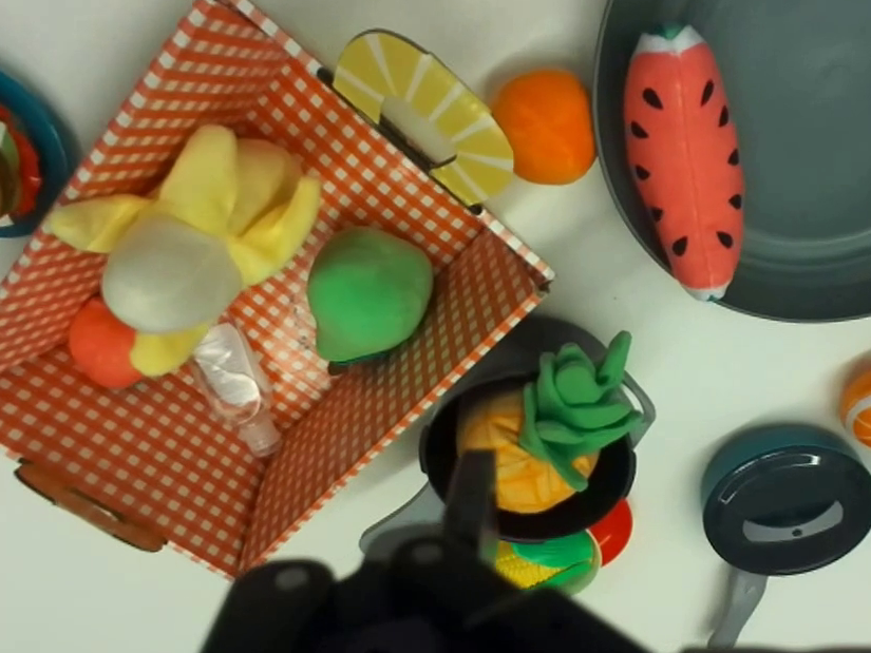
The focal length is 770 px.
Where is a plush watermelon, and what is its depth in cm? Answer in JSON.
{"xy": [676, 108], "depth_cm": 35.1}
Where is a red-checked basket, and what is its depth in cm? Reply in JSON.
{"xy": [131, 456], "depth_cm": 43.3}
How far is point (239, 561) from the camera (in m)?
0.446
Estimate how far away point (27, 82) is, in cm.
39.5
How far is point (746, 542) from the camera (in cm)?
52.6
